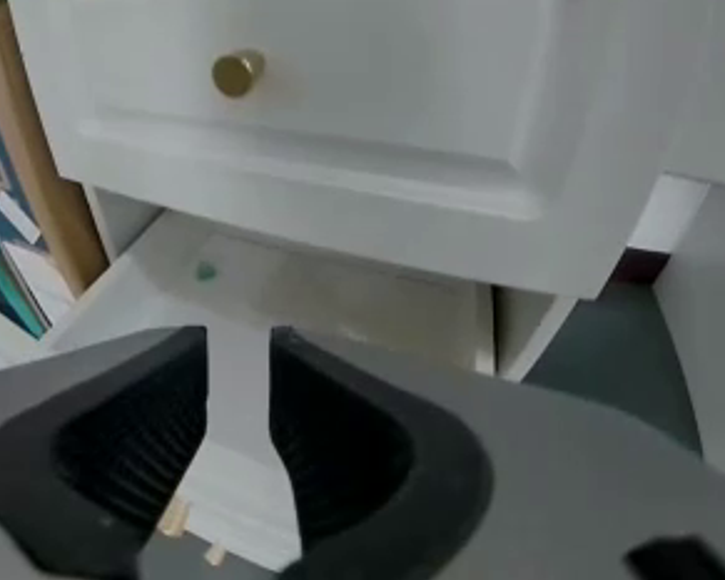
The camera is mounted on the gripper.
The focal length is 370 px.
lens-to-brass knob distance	125 mm.
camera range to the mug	Can't see any mug.
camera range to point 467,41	128 mm.
